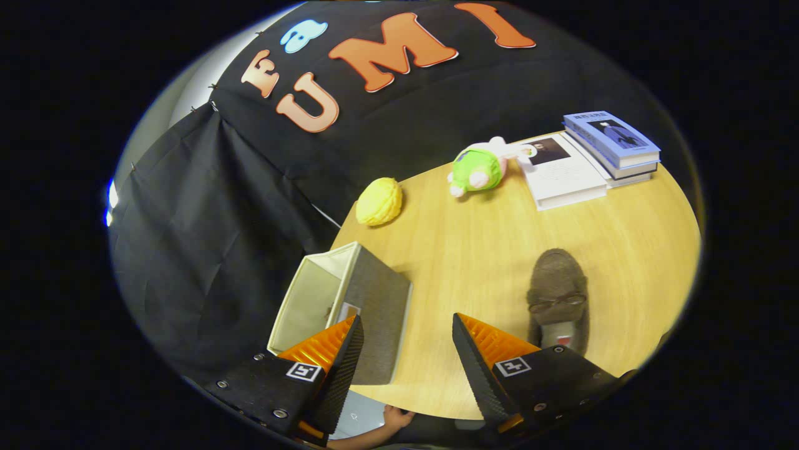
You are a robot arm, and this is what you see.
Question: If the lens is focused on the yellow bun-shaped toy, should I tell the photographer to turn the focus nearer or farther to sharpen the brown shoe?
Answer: Nearer.

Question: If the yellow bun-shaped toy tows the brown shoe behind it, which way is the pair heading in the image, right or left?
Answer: Left.

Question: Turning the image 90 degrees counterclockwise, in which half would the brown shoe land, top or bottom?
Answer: Top.

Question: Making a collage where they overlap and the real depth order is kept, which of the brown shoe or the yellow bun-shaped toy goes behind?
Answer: The yellow bun-shaped toy.

